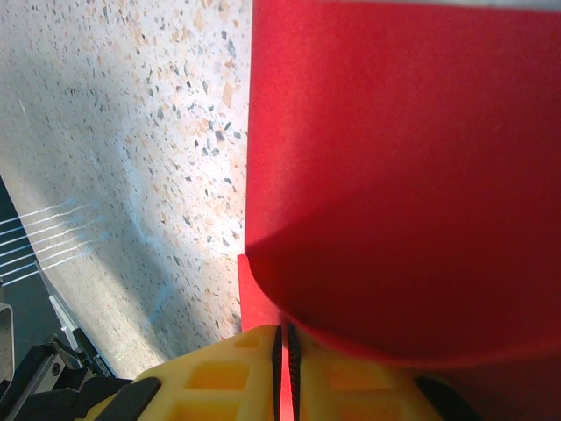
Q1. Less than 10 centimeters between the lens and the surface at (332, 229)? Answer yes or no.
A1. yes

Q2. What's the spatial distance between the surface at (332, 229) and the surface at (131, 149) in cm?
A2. 9.3

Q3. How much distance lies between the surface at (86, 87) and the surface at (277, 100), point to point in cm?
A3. 11.1

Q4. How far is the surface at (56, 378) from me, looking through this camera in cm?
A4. 16.6

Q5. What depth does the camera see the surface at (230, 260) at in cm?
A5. 10.6

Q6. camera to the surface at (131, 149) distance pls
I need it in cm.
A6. 12.8

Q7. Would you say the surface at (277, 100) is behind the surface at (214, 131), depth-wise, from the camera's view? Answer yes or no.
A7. no

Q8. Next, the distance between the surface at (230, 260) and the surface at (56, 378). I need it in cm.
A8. 13.0

